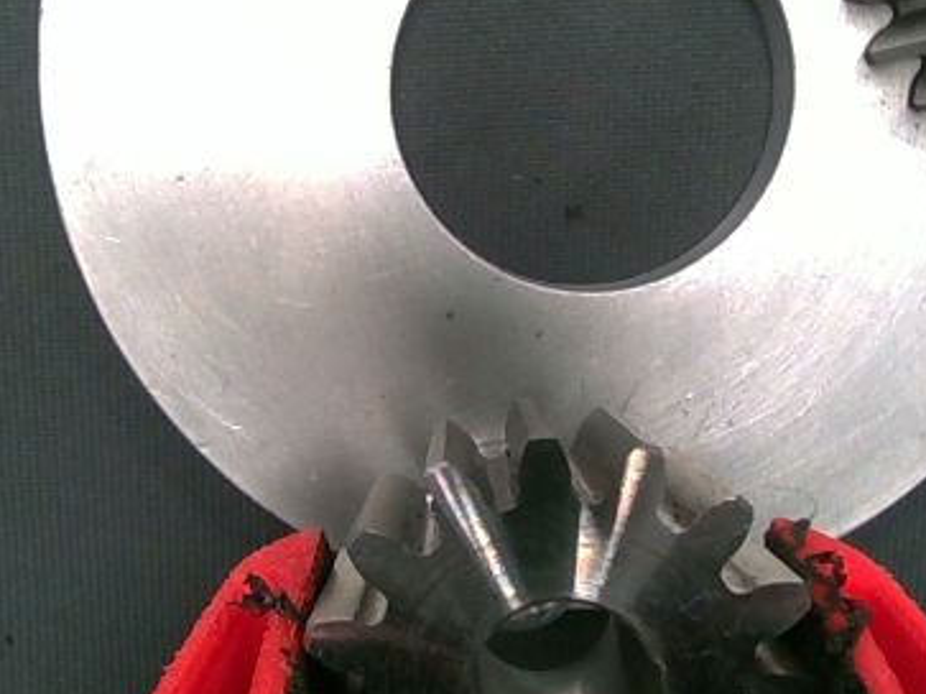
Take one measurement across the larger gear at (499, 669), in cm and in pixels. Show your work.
Actual span ≈ 3.6 cm
Opposite edges: (335, 669), (789, 669)
Apparent span = 789 − 335 = 454 px
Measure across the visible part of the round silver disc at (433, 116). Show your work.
Actual span ≈ 10.6 cm
Opposite edges: (47, 119), (912, 114)
Apparent span = √((912 − 47)² + (119 − 114)²) = 865 px
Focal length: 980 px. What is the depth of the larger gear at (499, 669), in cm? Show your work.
Distance from the camera = focal length × actual span ÷ apparent span = 980 × 3.6 ÷ 454 = 7.8 cm
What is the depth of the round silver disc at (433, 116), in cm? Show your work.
Distance from the camera = focal length × actual span ÷ apparent span = 980 × 10.6 ÷ 865 = 12.0 cm
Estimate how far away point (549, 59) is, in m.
0.125
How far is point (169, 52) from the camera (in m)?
0.117
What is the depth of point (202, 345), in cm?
12.2
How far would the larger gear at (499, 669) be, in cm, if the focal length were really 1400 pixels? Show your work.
Distance from the camera = focal length × actual span ÷ apparent span = 1400 × 3.6 ÷ 454 = 11.1 cm
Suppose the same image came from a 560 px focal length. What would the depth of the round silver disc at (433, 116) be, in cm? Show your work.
Distance from the camera = focal length × actual span ÷ apparent span = 560 × 10.6 ÷ 865 = 6.9 cm
